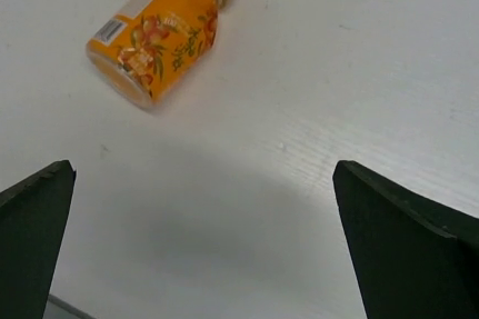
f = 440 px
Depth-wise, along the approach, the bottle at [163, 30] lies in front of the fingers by fourteen centimetres.
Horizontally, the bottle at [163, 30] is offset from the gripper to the left.
